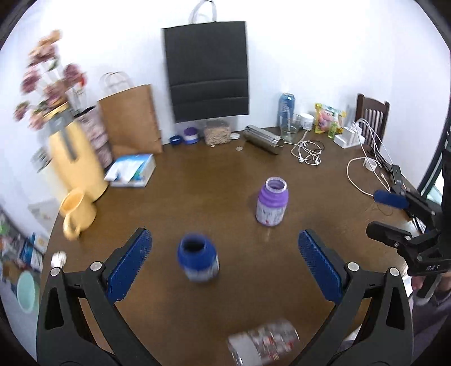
<question>From what you can see, is the purple jar @ 272,205 too wide to fit between fingers opened to 5 inches? Reply YES or NO.</question>
<answer>NO</answer>
<question>Which way in the image, up or down, should the robot move the steel flask @ 263,139 to put it at the purple jar @ 272,205?</question>
<answer>down</answer>
<question>Considering only the image's vertical axis, to reach the yellow mug @ 76,214, which way does the steel flask @ 263,139 need to move?</question>
<answer>down</answer>
<question>When the steel flask @ 263,139 is the comparison point, does the upright blue jar @ 199,260 sit farther from the camera or closer to it?</question>
<answer>closer</answer>
<question>In the photo, is the box @ 132,170 right or left of the purple jar @ 272,205?</question>
<answer>left</answer>
